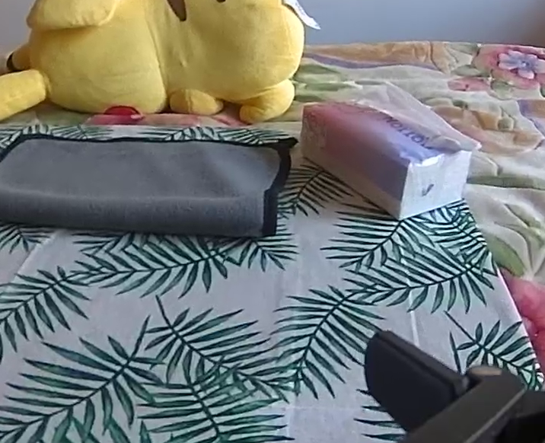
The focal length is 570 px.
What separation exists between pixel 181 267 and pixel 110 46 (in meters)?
0.401

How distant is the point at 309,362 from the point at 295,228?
0.153m

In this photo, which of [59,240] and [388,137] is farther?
[388,137]

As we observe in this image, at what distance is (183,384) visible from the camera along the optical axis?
305 mm

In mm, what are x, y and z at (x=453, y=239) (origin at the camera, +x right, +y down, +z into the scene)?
(151, 15, 453)

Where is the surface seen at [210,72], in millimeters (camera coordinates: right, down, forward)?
(-78, -192, 710)

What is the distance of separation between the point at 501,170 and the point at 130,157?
1.349ft

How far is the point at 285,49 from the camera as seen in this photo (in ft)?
2.302

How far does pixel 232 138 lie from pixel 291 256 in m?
0.234

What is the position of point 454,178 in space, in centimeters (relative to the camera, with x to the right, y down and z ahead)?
(16.5, -3.7, 49.0)

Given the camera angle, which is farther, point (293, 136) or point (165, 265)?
point (293, 136)

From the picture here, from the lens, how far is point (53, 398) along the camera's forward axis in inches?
11.28

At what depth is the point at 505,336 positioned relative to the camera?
35.2 cm

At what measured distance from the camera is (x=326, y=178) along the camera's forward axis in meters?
0.540

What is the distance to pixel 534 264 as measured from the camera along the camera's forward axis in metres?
0.463

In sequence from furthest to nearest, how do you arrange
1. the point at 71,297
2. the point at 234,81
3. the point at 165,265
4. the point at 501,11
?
the point at 501,11
the point at 234,81
the point at 165,265
the point at 71,297

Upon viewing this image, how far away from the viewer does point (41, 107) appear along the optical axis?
71.8cm

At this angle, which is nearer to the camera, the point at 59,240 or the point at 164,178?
the point at 59,240

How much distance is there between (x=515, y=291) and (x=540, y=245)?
0.085 metres

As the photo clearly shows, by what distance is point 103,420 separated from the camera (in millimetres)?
274

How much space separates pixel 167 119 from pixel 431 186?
36.8 centimetres

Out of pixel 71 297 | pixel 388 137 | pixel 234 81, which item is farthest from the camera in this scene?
pixel 234 81

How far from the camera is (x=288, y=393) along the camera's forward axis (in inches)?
11.96
